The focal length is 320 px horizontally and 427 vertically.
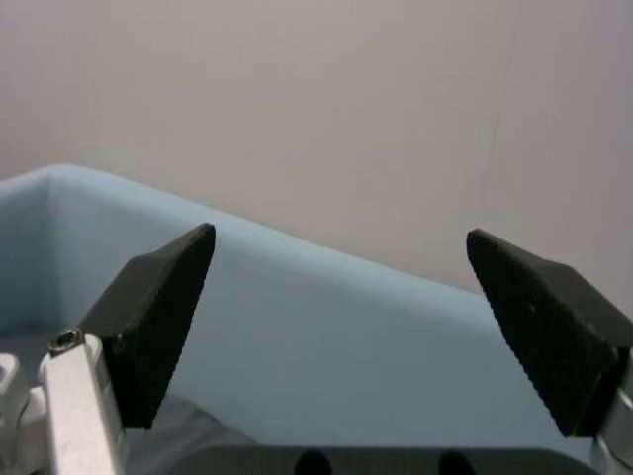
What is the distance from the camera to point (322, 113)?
79.5cm

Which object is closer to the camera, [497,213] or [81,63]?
[497,213]

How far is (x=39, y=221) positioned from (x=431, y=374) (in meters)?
1.088

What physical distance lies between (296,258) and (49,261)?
30.90 inches

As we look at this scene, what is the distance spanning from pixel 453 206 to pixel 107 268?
93.0cm

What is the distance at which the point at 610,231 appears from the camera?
25.62 inches

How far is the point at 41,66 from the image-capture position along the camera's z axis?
3.454 feet

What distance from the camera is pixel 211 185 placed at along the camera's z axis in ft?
3.000

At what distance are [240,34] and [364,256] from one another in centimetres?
53.6

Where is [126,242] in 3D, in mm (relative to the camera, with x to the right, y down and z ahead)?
(-509, 8, 871)

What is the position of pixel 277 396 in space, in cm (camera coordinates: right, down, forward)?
(-8.5, 28.2, 76.7)

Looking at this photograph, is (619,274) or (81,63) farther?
(81,63)

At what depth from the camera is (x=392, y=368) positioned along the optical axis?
0.674 m

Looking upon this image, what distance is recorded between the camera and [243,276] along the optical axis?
2.510ft

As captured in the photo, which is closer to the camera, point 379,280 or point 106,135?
point 379,280

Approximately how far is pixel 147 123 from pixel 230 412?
0.669 meters

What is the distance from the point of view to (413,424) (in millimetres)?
668

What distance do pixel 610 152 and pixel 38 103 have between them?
160.0cm

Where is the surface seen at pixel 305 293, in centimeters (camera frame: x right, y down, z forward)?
(-1.8, 9.1, 72.1)

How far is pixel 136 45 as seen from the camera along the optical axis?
36.83 inches

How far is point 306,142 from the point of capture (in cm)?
81.8
